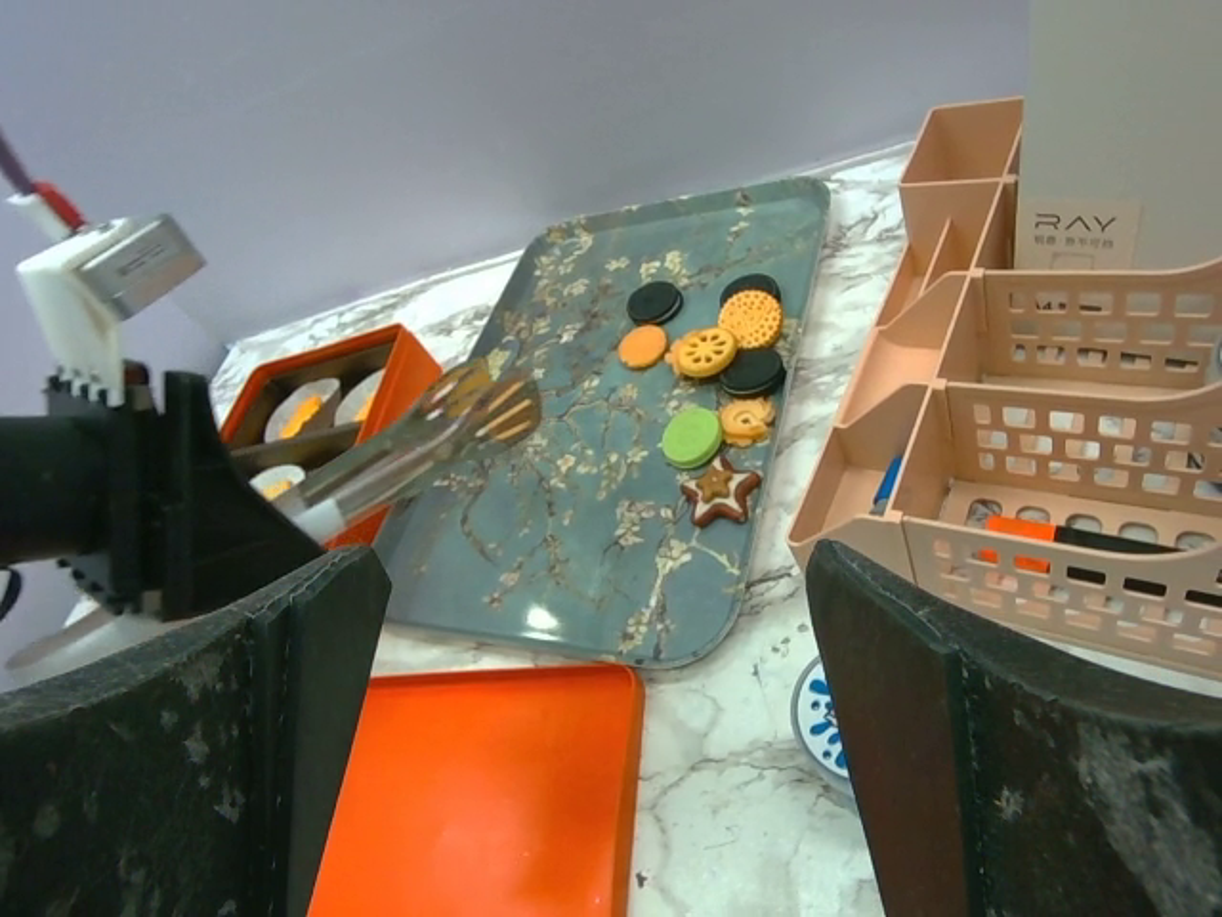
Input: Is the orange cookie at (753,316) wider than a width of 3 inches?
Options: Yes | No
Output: No
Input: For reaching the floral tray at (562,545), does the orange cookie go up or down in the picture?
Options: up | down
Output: down
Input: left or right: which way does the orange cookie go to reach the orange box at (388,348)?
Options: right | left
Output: left
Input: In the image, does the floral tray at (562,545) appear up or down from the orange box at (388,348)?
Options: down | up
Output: down
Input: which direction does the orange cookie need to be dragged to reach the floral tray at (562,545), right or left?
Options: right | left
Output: left
